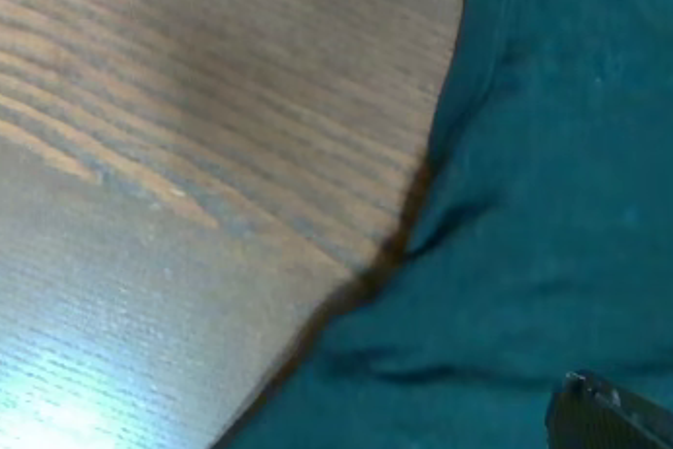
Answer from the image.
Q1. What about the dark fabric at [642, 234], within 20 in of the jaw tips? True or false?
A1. true

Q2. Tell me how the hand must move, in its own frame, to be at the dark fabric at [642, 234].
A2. right 8.0 in, then down 3.8 in, then forward 8.4 in

